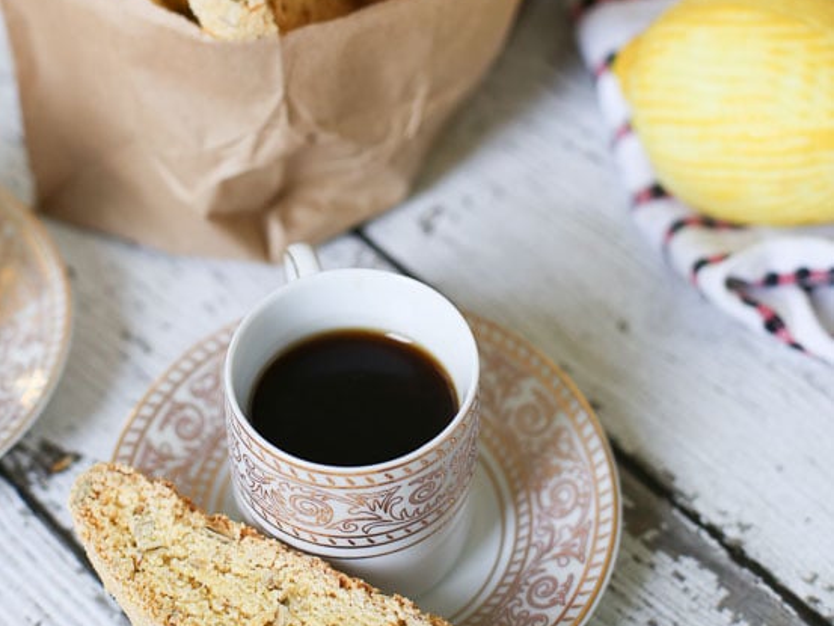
How long would the saucer at <512, 484> be if I held it up to a ruler? Give it in inches. A rough figure will do.
5

Could you tell me the width of the white and gold teacup at <376, 495>? Give it in inches. A rough figure will do.
2

What's farther from the viewpoint: the white and gold teacup at <376, 495> or the brown paper bag at <234, 106>?
brown paper bag

what depth is the biscotti cookie on table at <291, 623> at
Give it in inches. A rough figure will do.
19

What's the 3D distance the brown paper bag at <234, 106> to the white and gold teacup at <376, 495>? Give it in inches. A rough figure will do.
5

How far does the biscotti cookie on table at <291, 623> sit from the saucer at <512, 484>? Give it in inches. A rough figure will do.
3

